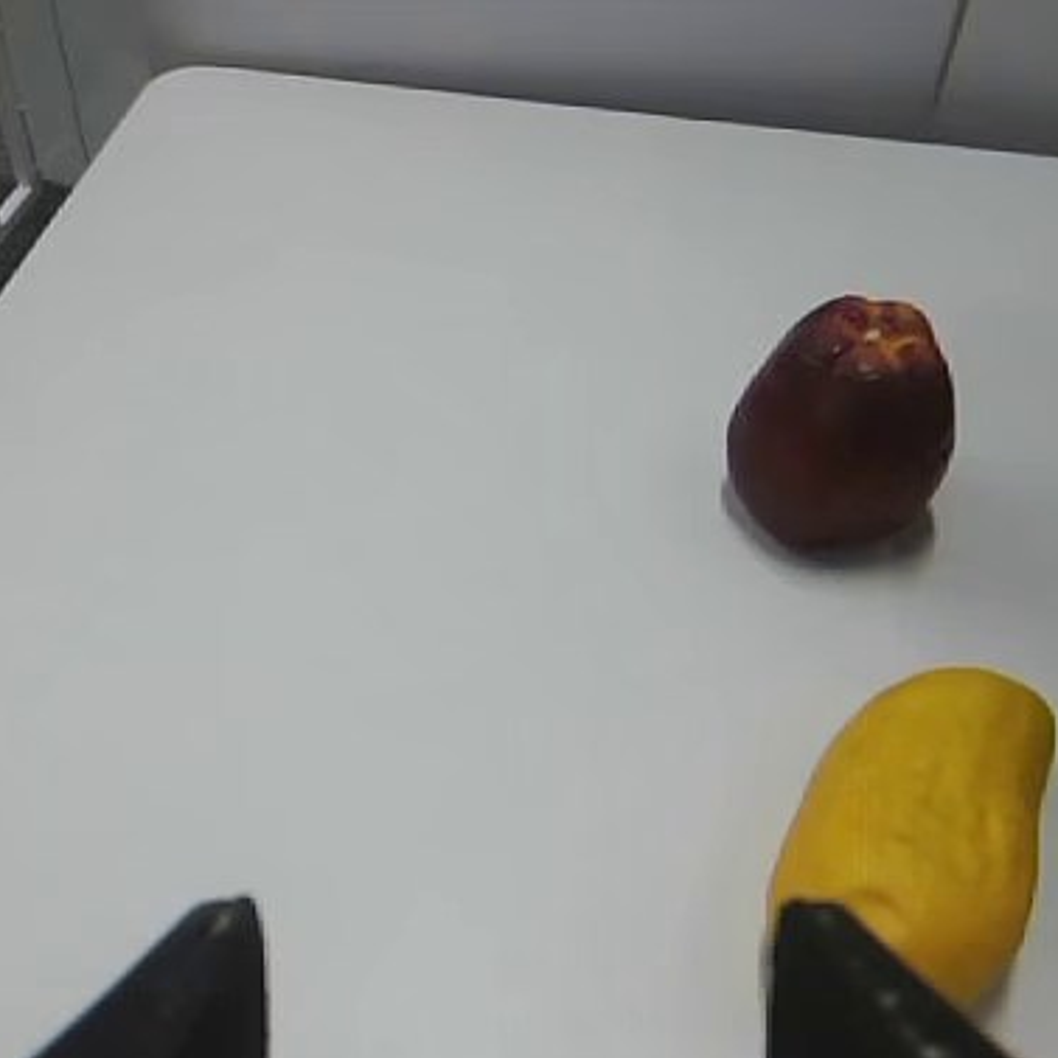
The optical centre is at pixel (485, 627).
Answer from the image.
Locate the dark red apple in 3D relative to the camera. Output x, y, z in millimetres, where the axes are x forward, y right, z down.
(415, 107, -62)
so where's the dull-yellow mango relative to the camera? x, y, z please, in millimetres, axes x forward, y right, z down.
(335, 105, 47)
